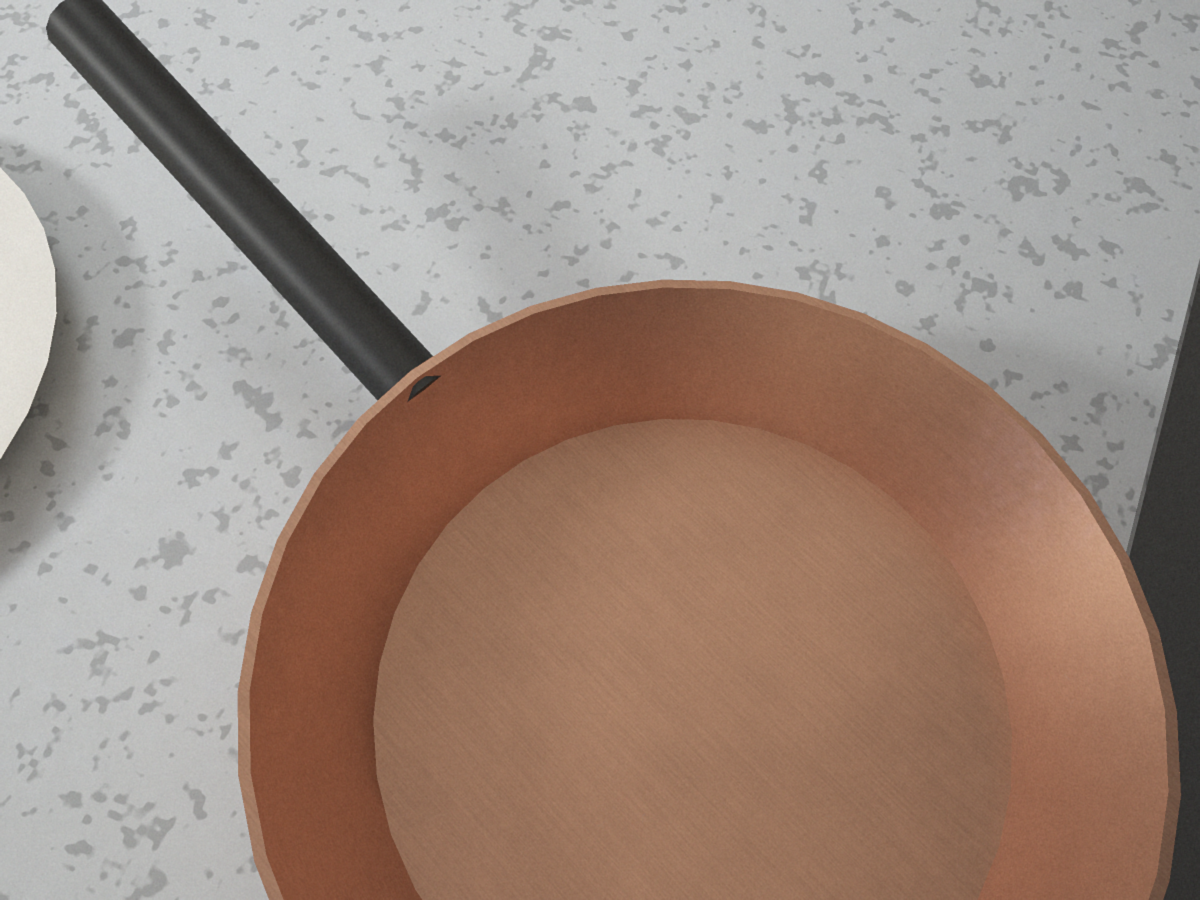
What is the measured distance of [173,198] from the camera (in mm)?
396

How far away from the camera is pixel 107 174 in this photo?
400mm

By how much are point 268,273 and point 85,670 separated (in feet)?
0.429

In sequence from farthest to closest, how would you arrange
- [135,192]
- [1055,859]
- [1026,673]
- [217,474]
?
[135,192], [217,474], [1026,673], [1055,859]

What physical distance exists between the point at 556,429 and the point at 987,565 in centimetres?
14.0

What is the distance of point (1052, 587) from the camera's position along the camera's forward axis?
30.5 centimetres

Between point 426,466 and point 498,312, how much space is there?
0.077m

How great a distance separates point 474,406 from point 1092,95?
0.286 m

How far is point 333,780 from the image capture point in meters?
0.284

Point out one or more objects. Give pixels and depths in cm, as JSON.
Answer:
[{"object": "pan", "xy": [671, 600], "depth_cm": 32.5}]

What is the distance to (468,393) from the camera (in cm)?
32.3

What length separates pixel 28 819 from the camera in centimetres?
29.8

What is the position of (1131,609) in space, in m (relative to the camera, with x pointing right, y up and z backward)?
(0.142, -0.043, -0.284)

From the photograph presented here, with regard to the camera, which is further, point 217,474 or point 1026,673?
point 217,474

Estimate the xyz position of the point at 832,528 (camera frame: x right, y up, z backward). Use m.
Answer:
(0.074, -0.025, -0.336)

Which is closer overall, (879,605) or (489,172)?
(879,605)

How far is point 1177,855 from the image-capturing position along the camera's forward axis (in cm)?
59.3

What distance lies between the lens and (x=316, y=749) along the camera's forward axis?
11.15 inches
